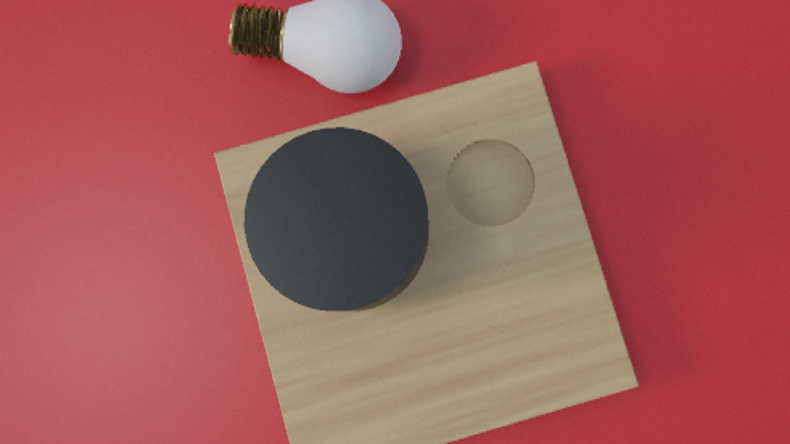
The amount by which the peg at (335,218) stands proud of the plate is 5.0 centimeters.
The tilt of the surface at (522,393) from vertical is 90 deg.
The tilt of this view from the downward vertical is 5 deg.
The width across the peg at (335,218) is 4.7 centimeters.
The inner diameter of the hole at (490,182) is 2.7 centimeters.
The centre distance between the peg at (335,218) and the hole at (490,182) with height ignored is 4.5 centimeters.
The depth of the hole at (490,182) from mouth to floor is 0.4 centimeters.
